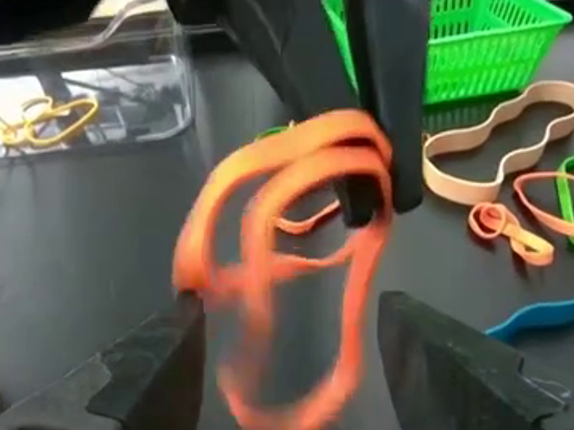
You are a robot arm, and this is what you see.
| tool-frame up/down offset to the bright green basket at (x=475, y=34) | 5.5 cm up |
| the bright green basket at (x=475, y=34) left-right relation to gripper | right |
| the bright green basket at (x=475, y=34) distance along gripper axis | 27.6 cm |
